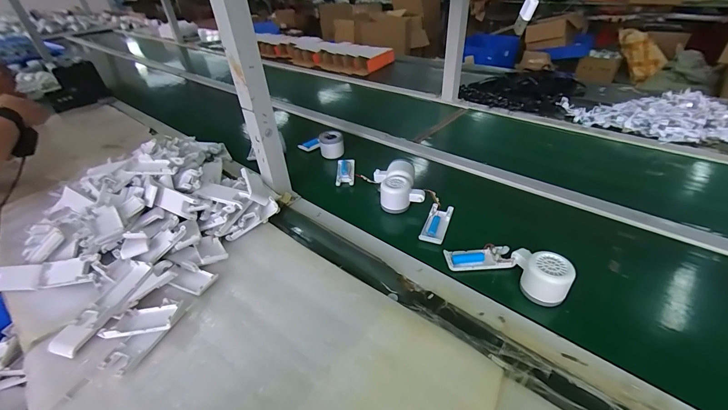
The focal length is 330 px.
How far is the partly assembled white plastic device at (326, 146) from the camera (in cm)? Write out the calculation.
Edge pixels: (297, 146), (344, 146)
True size ≈ 12.0 cm
Size in the image = 344 - 297 = 47 px
Distance = focal length * true size / size in the image = 330 * 12.0 / 47 = 84.3 cm
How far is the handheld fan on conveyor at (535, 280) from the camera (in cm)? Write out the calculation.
Edge pixels: (444, 251), (565, 298)
True size ≈ 19.6 cm
Size in the image = sqrt((565 - 444)^2 + (298 - 251)^2) = 130 px
Distance = focal length * true size / size in the image = 330 * 19.6 / 130 = 49.8 cm
